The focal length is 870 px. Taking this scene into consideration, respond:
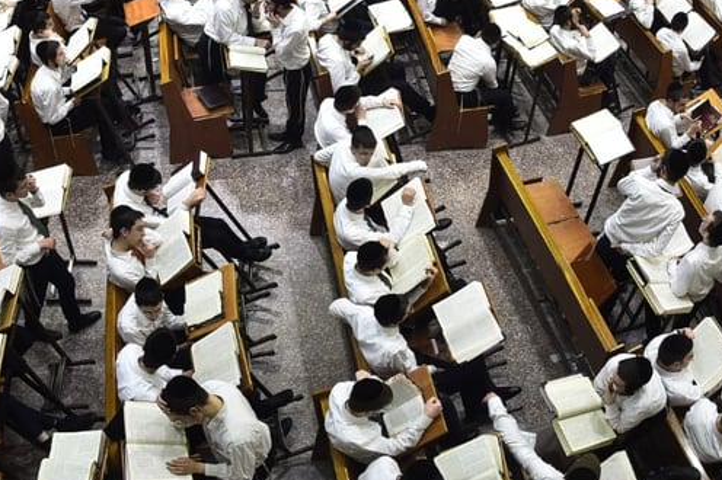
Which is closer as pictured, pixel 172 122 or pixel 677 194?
pixel 677 194

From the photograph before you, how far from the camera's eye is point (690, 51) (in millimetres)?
9318

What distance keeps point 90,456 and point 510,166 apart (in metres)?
4.13

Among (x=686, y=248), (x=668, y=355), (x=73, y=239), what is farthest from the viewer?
(x=73, y=239)

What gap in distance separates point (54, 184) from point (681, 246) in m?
4.82

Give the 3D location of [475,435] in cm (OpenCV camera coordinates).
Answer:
(74, 125, 605)

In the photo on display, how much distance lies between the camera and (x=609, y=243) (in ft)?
23.5

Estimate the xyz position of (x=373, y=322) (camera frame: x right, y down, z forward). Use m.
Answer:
(0.07, 0.52, 5.99)

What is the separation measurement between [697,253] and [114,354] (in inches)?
163

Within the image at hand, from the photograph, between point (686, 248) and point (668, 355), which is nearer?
point (668, 355)

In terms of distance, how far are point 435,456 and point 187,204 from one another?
8.98 feet

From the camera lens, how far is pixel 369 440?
18.0ft

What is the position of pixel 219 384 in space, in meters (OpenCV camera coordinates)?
(-0.87, 0.85, 5.46)

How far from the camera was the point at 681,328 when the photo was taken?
675 cm

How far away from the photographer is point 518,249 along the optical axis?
811 centimetres

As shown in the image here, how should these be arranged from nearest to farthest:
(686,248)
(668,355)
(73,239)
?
(668,355) → (686,248) → (73,239)

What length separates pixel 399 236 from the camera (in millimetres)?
6759

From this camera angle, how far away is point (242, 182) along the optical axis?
28.9 ft

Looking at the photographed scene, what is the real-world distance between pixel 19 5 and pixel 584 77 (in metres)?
6.36

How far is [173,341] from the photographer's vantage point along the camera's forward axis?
557 centimetres

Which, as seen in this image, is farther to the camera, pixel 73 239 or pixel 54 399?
pixel 73 239

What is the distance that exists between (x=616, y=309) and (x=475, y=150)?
2.30m

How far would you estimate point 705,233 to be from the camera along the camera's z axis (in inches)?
246
